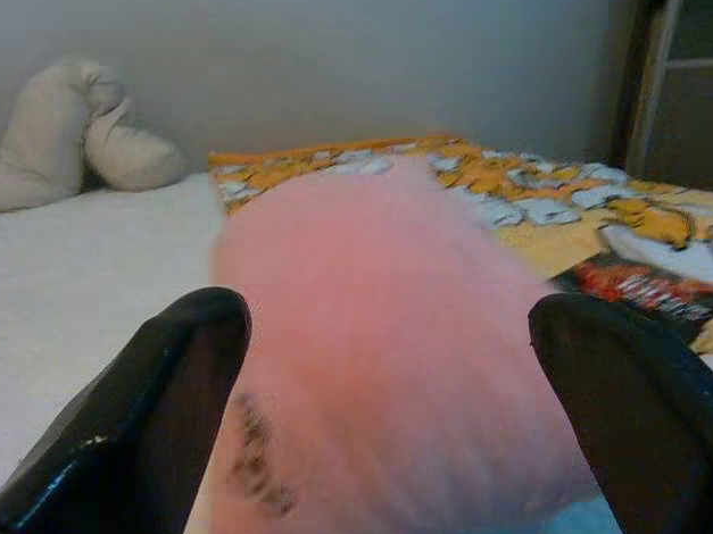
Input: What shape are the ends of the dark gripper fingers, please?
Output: Rounded
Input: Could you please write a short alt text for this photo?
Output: A soft pink cushion-like object on a bed, seen between two dark gripper fingers.
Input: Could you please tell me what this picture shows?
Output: It shows a gripper's view of a bed, with a large soft pink object in the middle, a beige cushion-like item at the back left, and an orange, white and yellow patterned fabric behind.
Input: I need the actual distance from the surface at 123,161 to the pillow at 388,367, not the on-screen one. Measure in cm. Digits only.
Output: 104.4
